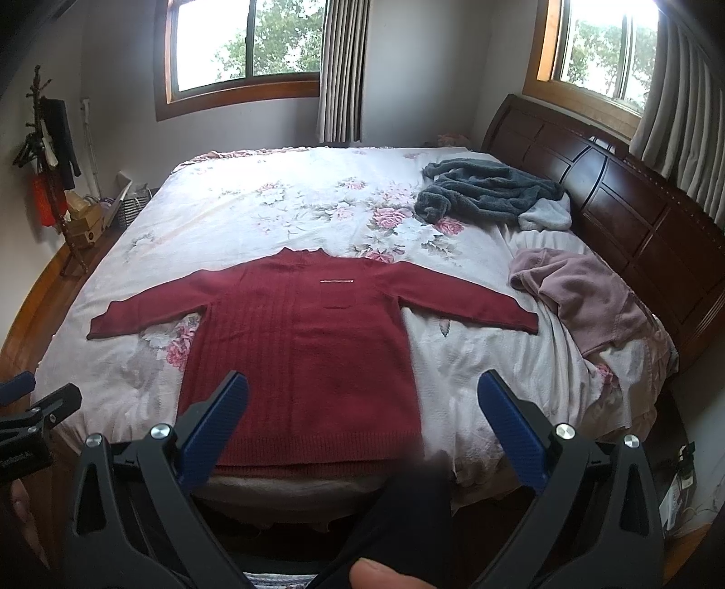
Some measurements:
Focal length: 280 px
Q: I'm wondering how far the crumpled grey fleece garment seen at (490,190) is from the crumpled dusty-pink garment seen at (585,299).
Options: 58.6 cm | 84.6 cm
A: 58.6 cm
Q: Can you tell how far the crumpled dusty-pink garment seen at (585,299) is from the camera?
Options: 60.1 cm | 28.2 cm
A: 60.1 cm
Q: Relative to the camera, is the crumpled grey fleece garment seen at (490,190) nearer than the spot at (422,77)?
Options: No | Yes
A: Yes
